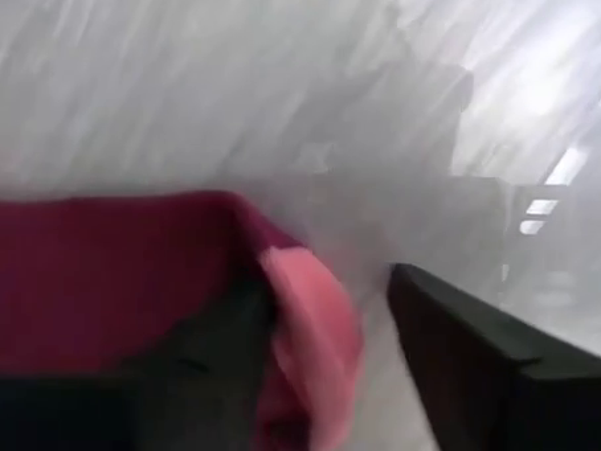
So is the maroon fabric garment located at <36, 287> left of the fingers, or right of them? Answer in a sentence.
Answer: To line up with the maroon fabric garment located at <36, 287>, the gripper must shift left.
